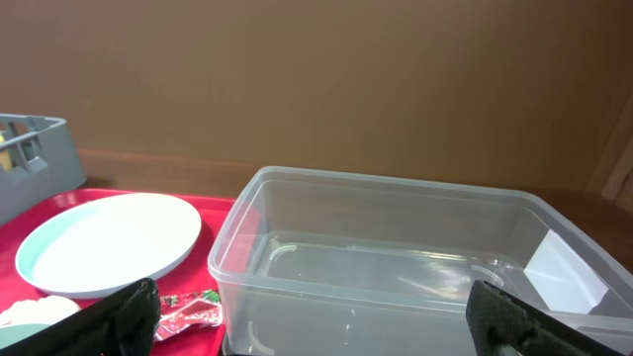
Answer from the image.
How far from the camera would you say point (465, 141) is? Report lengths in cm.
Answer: 59.6
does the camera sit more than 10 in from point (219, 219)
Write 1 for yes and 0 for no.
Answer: 1
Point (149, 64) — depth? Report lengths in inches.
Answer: 22.4
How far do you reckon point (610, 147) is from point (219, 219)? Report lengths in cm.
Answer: 69.1
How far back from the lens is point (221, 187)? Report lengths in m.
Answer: 0.535
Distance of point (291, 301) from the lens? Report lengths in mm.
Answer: 224
